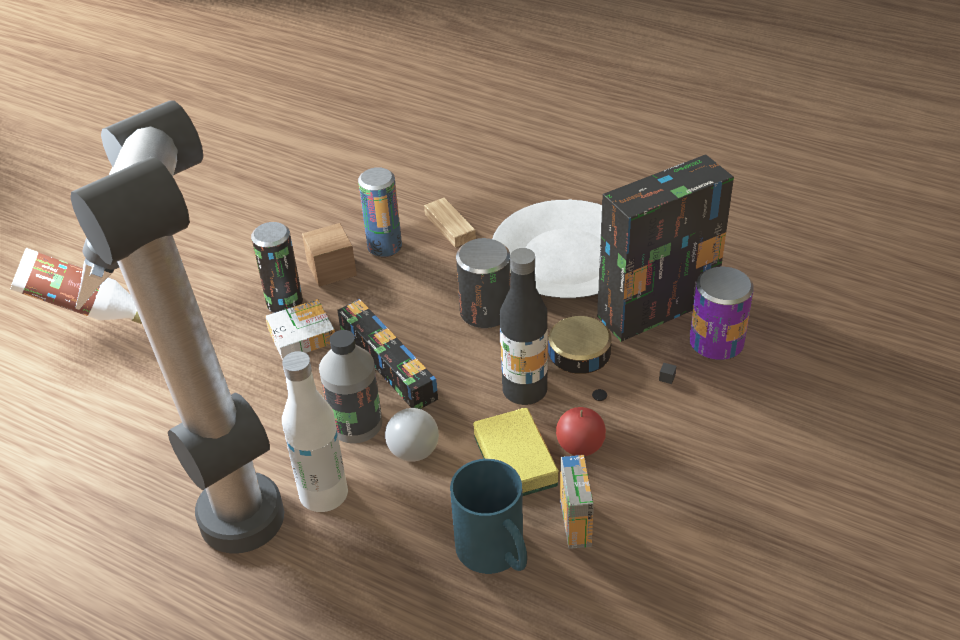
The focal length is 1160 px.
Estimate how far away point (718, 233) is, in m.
1.557
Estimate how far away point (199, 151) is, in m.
1.310
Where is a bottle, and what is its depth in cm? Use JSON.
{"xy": [66, 288], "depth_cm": 147.4}
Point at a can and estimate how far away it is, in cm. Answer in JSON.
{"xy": [277, 266], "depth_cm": 159.6}
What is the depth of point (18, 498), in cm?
143.6
